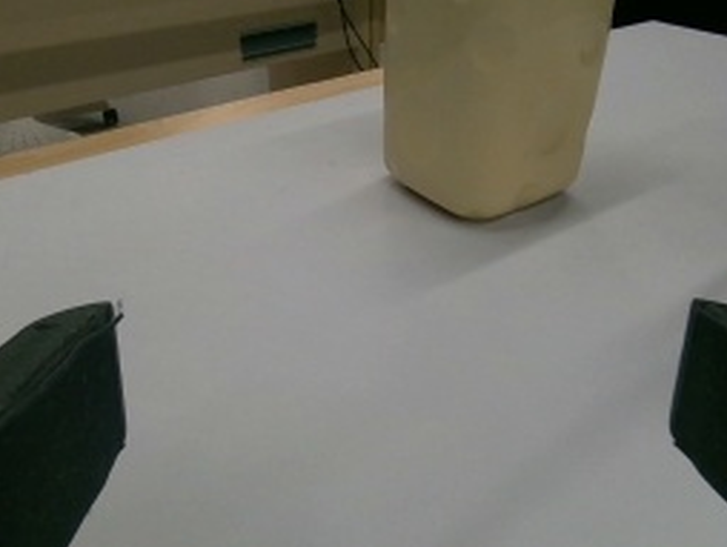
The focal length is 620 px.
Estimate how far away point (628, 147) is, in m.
0.373
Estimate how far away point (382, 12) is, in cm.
162.2
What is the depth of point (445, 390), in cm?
21.3
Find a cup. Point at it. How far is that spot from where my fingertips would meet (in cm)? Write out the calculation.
Where the fingertips would meet: pixel (383, 333), depth ≈ 11.4 cm
Cup: pixel (496, 75), depth ≈ 25.6 cm
Forward = object depth - fingertip depth = 25.6 - 11.4 = 14.2 cm
Right of the fingertips ≈ 5.9 cm
Down from the fingertips ≈ -9.7 cm
Total distance = sqrt(forward^2 + right^2 + down^2) = sqrt(14.2^2 + 5.9^2 + (-9.7)^2) = 18.2 cm
